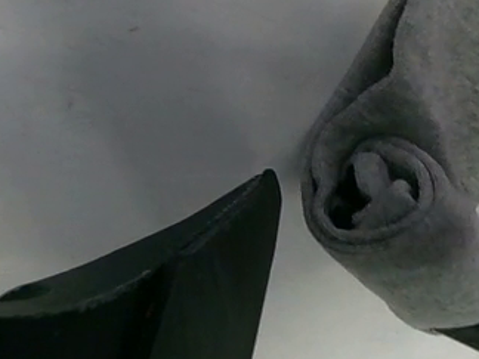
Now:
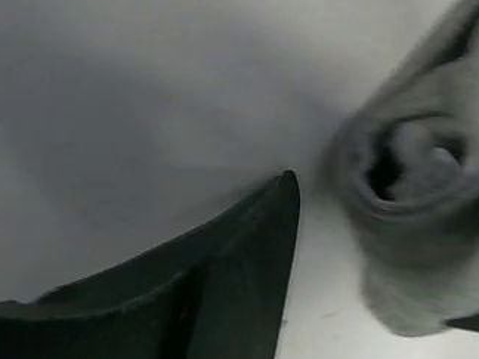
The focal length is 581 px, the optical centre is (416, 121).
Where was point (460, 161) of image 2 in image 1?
moved
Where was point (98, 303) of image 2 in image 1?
on the gripper
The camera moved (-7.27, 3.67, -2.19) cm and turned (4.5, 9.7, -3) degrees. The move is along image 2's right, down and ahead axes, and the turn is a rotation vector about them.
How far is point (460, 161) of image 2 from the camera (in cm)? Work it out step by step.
Same point in image 1: it moved, so can't triangulate
Estimated depth ≈ 16.4 cm
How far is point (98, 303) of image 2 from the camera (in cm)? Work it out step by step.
Same point in image 1: it moves with the camera, so can't triangulate
Estimated depth ≈ 6.8 cm
